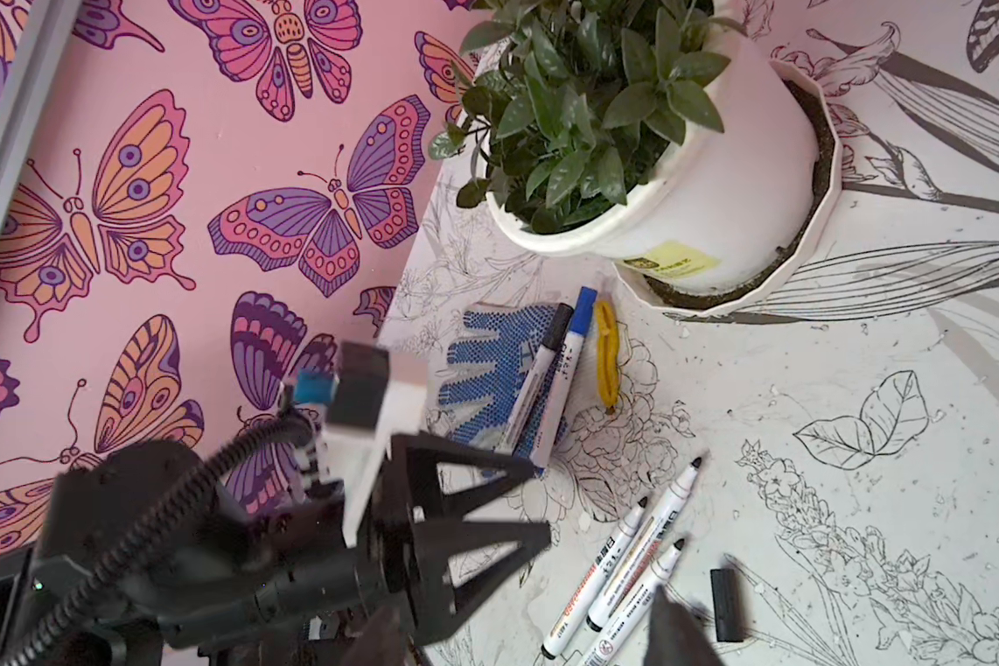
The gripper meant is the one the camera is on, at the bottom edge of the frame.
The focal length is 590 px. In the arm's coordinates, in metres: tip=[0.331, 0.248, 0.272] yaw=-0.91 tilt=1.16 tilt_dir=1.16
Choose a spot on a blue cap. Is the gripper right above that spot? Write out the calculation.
Blue cap: at (589, 297)
Going straight down, the gripper lands at: (968, 626)
Offset right in the picture ≈ -0.179 m
Offset up in the picture ≈ 0.209 m
Picture right, in the arm's axes = (cos(yaw), sin(yaw)) = (cos(-0.91), sin(-0.91)) = (0.614, -0.790)
Picture up, in the arm's axes = (-sin(yaw), cos(yaw)) = (0.790, 0.614)
Move = offset right * picture right + offset up * picture up = -0.179 * (0.614, -0.790) + 0.209 * (0.790, 0.614) = (0.055, 0.270) m
Target = tip + move = (0.331, 0.248) + (0.055, 0.270) = (0.386, 0.518) m
Distance to move = sqrt(0.055^2 + 0.270^2) = 0.276 m
Lined up (within 0.02 m)? 0.276 >= 0.02, so no
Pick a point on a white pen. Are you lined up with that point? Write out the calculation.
White pen: at (618, 544)
Going straight down, the gripper lands at: (968, 626)
Offset right in the picture ≈ -0.177 m
Offset up in the picture ≈ 0.044 m
Picture right, in the arm's axes = (cos(yaw), sin(yaw)) = (cos(-0.91), sin(-0.91)) = (0.614, -0.790)
Picture up, in the arm's axes = (-sin(yaw), cos(yaw)) = (0.790, 0.614)
Move = offset right * picture right + offset up * picture up = -0.177 * (0.614, -0.790) + 0.044 * (0.790, 0.614) = (-0.074, 0.167) m
Target = tip + move = (0.331, 0.248) + (-0.074, 0.167) = (0.257, 0.415) m
Distance to move = sqrt((-0.074)^2 + 0.167^2) = 0.183 m
Lined up (within 0.02 m)? 0.183 >= 0.02, so no
